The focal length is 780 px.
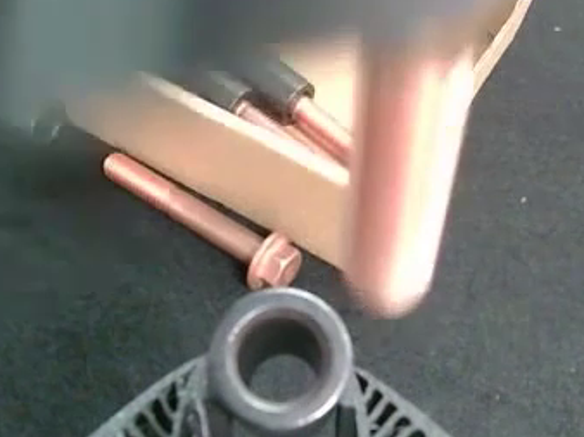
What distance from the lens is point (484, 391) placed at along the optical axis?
0.236 m

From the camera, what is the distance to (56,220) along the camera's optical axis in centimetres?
25.6

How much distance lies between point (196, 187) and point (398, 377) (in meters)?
0.091

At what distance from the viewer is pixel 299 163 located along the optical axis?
229 mm

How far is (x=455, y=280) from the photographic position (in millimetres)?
260

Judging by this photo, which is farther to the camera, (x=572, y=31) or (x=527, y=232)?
(x=572, y=31)

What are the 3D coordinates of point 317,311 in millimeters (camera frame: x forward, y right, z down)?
(115, 4, 14)

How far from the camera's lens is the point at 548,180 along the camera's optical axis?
0.293 m

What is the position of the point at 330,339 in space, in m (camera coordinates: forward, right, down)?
(0.114, 0.006, 0.018)

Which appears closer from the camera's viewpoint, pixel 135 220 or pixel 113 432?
pixel 113 432

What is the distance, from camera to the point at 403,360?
24.0cm

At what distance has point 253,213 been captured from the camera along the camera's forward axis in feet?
0.841

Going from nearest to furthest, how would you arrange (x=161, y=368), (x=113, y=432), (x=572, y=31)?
(x=113, y=432) < (x=161, y=368) < (x=572, y=31)

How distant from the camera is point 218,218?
0.253 meters

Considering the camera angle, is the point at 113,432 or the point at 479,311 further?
the point at 479,311

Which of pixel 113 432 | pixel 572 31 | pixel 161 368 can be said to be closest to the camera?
pixel 113 432

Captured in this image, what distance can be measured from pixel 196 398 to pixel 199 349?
0.390 ft

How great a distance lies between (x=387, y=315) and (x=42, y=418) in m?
0.108

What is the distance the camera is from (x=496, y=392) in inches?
9.30

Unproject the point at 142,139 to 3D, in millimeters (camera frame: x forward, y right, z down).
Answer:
(259, -49, -26)

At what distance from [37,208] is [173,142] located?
5.0 cm

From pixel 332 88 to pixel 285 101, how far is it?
33 mm

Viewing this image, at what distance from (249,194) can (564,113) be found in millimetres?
145
